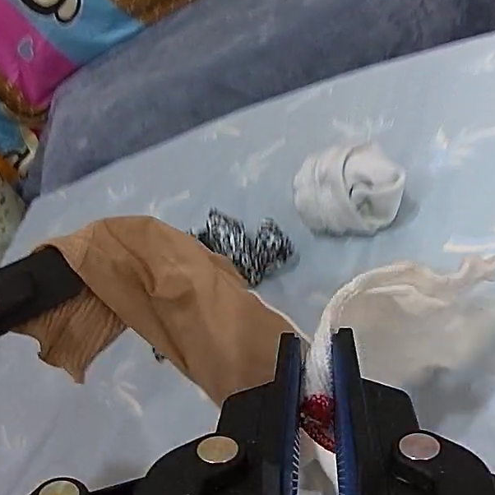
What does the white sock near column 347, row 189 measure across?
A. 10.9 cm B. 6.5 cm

B

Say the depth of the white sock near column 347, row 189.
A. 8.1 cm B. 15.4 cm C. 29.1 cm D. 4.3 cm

C

